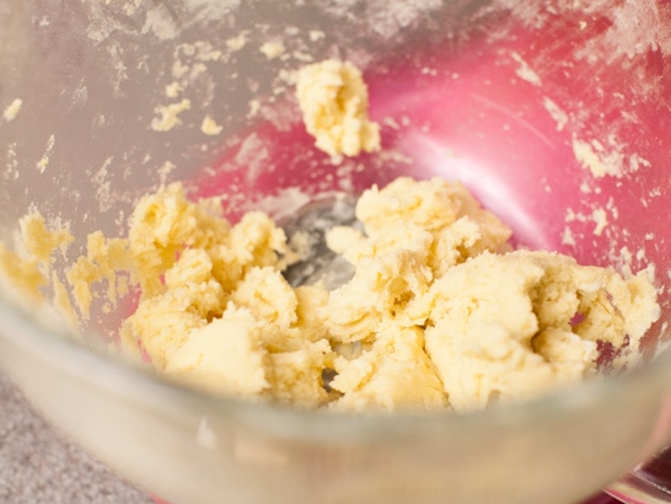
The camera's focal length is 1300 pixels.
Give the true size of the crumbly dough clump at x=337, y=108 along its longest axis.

About 30 millimetres.

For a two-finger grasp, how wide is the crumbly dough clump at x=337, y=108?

About 21 millimetres.

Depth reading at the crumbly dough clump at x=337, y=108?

About 393 millimetres.

